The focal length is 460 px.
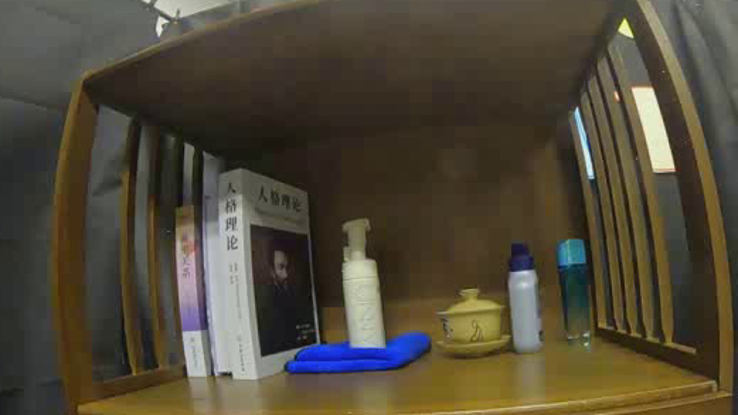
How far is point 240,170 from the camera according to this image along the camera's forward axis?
0.538 metres

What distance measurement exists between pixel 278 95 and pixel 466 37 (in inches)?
9.25

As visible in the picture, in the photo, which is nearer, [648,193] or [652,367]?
[652,367]

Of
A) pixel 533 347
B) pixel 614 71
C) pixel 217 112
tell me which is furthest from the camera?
pixel 217 112

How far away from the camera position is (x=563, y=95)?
0.571 m

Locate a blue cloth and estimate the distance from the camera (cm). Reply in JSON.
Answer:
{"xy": [357, 356], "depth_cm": 48.1}

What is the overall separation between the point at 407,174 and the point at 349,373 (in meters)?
0.349

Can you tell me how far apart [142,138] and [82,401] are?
36.7cm

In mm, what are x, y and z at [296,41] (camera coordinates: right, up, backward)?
(-74, 192, -433)

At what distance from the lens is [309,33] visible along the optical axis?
42.1 centimetres

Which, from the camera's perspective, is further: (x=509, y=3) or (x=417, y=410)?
(x=509, y=3)

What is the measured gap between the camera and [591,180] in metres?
0.607

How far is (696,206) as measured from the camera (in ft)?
0.834

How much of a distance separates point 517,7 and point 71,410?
1.919 ft

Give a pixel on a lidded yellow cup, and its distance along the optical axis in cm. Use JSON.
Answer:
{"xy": [475, 320], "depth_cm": 49.2}

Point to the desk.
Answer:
(410, 388)

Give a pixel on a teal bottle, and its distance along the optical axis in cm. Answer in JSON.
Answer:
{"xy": [574, 289], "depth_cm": 50.7}

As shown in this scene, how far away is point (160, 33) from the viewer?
4.924ft

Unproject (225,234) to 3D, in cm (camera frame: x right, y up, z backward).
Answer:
(-16.5, -2.9, -52.0)

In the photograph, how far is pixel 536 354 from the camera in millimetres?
458

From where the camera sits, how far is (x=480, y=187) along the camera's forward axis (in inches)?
25.92

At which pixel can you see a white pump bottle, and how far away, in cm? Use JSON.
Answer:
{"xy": [361, 286], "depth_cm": 55.2}
